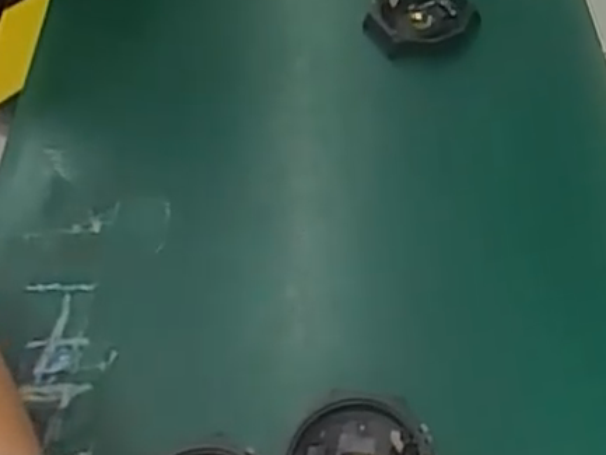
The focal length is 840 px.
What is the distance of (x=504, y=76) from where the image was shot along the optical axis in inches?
19.21

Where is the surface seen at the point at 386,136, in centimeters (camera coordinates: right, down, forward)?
(5.5, -5.9, 54.2)

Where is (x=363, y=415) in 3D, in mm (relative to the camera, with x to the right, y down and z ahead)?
(22, 64, 301)

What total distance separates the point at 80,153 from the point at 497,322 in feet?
1.01

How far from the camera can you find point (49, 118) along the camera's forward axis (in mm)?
560

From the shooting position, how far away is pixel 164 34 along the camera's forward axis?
20.70 inches

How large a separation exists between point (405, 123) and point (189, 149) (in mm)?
157

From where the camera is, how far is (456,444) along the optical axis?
62.1 cm

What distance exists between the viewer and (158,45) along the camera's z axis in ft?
1.74

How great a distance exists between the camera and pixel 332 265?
0.62 m

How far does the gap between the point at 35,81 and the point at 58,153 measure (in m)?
0.06

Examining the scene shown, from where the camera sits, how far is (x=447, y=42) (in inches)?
15.99

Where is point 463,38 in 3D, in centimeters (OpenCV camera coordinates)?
(7.9, -9.3, 40.3)

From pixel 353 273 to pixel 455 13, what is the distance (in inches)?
10.06

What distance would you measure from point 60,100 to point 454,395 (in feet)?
1.11

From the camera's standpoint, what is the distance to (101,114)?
561 millimetres

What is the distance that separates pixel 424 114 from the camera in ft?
1.69
